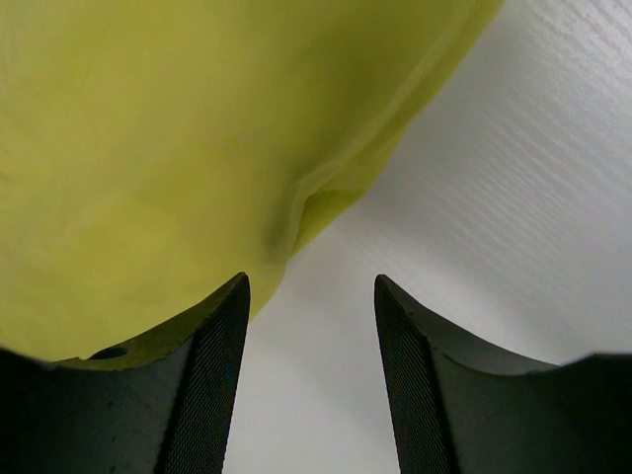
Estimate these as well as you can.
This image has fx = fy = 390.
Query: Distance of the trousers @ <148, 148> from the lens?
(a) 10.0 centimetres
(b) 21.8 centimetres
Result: b
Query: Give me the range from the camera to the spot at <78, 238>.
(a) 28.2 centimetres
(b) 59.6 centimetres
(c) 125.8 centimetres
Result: a
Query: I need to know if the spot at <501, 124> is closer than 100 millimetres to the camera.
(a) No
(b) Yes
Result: a
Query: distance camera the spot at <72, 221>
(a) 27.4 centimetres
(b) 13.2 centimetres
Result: a
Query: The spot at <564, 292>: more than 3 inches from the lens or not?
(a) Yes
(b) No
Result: a
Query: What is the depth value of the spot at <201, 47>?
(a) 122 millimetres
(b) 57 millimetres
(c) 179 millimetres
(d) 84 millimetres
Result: c
